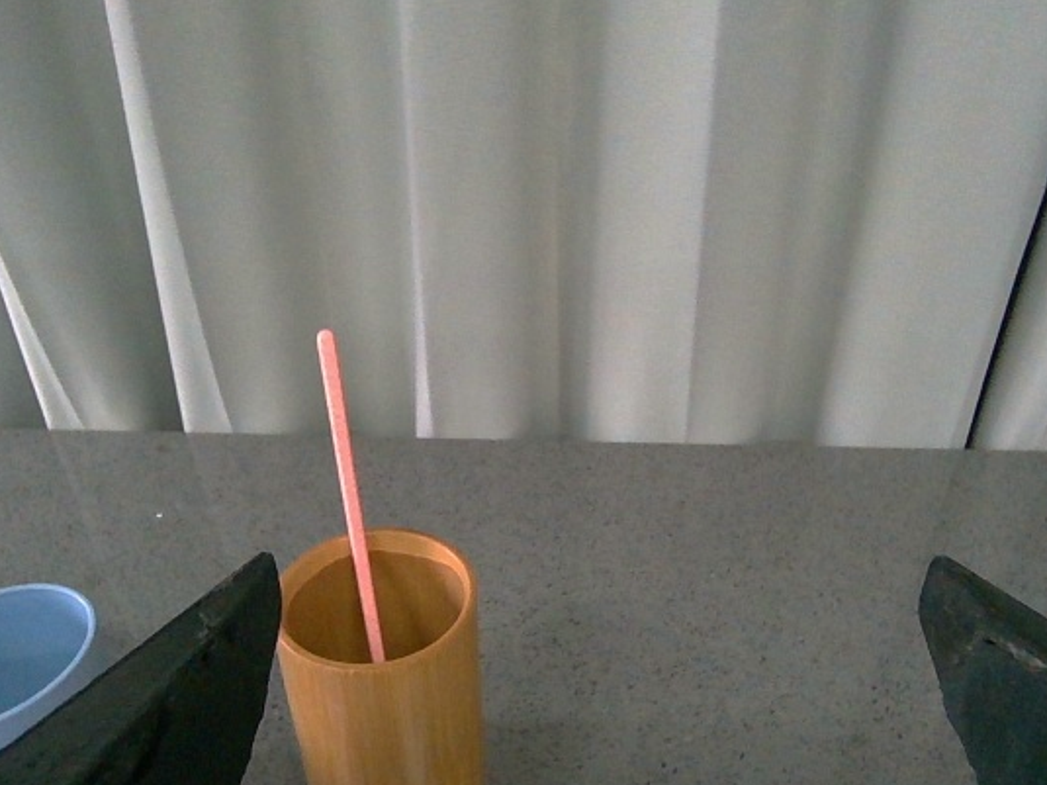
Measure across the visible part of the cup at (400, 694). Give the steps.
Real size ≈ 7.4 cm
Edge pixels: (288, 699), (478, 691)
Apparent size = √((478 − 288)² + (699 − 691)²) = 190 px
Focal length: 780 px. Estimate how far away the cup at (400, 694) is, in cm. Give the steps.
Distance from the camera = focal length × real size / apparent size = 780 × 7.4 / 190 = 30.4 cm
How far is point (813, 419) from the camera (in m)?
0.654
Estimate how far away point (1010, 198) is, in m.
0.533
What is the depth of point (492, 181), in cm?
54.3
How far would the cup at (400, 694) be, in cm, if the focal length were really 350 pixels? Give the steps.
Distance from the camera = focal length × real size / apparent size = 350 × 7.4 / 190 = 13.6 cm
